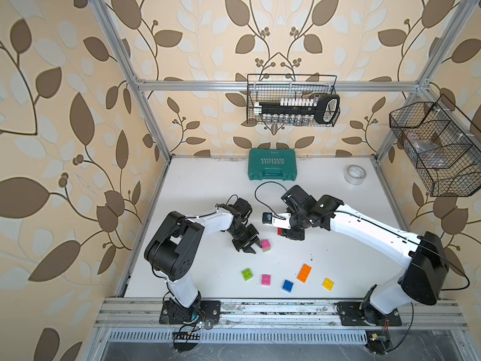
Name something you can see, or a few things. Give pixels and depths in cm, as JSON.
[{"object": "yellow lego brick", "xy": [327, 283], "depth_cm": 81.4}, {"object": "lime green lego brick", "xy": [247, 274], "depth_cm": 82.4}, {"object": "pink lego brick", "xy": [265, 278], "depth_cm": 82.0}, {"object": "long orange lego brick", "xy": [304, 271], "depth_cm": 83.8}, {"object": "green plastic tool case", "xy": [264, 164], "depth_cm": 114.2}, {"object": "black white tool in basket", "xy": [325, 109], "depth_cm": 85.2}]
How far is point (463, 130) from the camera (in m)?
0.73
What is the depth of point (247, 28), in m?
0.78
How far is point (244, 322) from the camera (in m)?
0.74
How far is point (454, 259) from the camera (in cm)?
78.7
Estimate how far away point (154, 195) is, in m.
1.14
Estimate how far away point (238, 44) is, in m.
0.83
